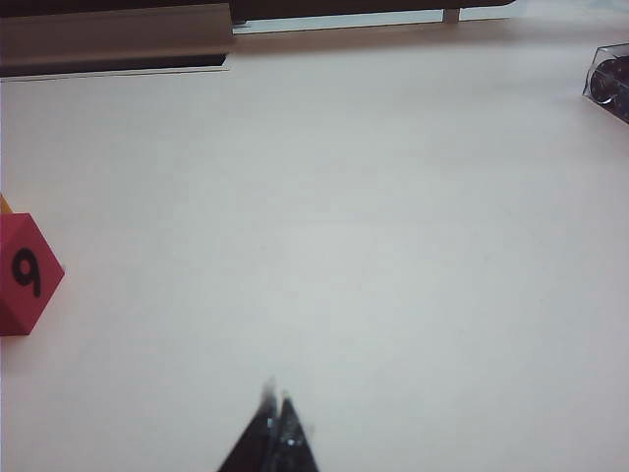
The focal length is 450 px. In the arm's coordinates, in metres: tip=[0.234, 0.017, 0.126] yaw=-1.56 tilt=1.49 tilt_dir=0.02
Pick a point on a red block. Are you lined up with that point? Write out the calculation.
Red block: pixel (31, 272)
Spot straight below the gripper: below the image
Offset right in the image ~ -0.171 m
Offset up in the image ~ 0.144 m
Image right, in the arm's axes = (cos(yaw), sin(yaw)) = (cos(-1.56), sin(-1.56)) = (0.011, -1.000)
Image up, in the arm's axes = (-sin(yaw), cos(yaw)) = (1.000, 0.011)
Move = offset right * image right + offset up * image up = -0.171 * (0.011, -1.000) + 0.144 * (1.000, 0.011) = (0.142, 0.173) m
New position = tip + move = (0.234, 0.017) + (0.142, 0.173) = (0.376, 0.190) m
Length of the move = sqrt(0.142**2 + 0.173**2) = 0.224 m
Lined up (within 0.02 m)? 0.224 >= 0.02, so no
